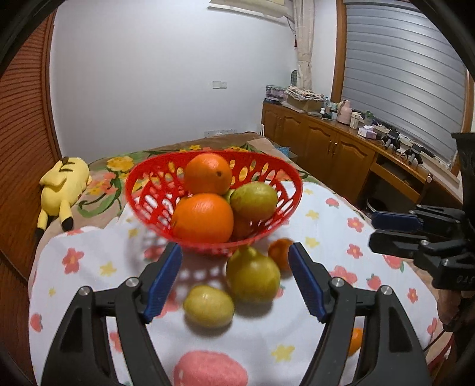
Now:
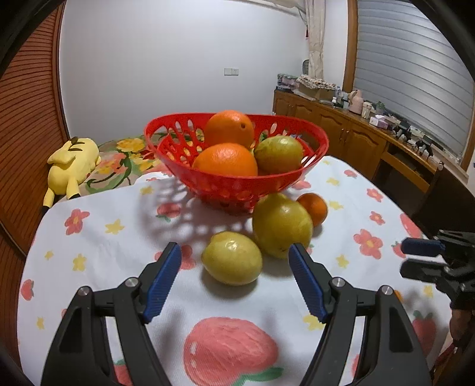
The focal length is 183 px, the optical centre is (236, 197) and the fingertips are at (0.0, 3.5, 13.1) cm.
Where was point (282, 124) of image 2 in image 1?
[261, 162]
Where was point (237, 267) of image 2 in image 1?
[211, 317]
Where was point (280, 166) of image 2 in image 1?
[255, 214]
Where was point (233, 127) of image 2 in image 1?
[210, 175]
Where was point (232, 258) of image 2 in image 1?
[206, 311]
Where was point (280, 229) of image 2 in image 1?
[248, 286]
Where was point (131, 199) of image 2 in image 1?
[120, 241]
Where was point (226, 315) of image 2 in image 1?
[206, 349]
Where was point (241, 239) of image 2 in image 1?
[214, 292]
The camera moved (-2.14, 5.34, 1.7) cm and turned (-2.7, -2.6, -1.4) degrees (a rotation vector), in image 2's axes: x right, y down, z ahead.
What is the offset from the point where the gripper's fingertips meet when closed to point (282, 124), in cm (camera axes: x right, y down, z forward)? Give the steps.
Same point in image 1: (261, 162)
Lens distortion: too large to triangulate
Estimated depth ≈ 30.6 cm
Right of the camera ≈ 8.4 cm
Down from the camera ≈ -13.2 cm
From the fingertips = (right, down, depth) − fingertips = (8.4, -13.2, 30.6) − (0.0, 3.5, 13.1) = (8.4, -16.7, 17.5) cm
Between the fingers? no
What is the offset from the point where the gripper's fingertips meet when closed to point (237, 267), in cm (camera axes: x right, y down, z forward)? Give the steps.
Same point in image 1: (211, 317)
Lens distortion: too large to triangulate
Estimated depth ≈ 13.9 cm
Right of the camera ≈ 0.1 cm
Down from the camera ≈ 5.7 cm
From the fingertips = (right, down, depth) − fingertips = (0.1, 5.7, 13.9) − (0.0, 3.5, 13.1) = (0.1, 2.2, 0.8) cm
Between the fingers? no
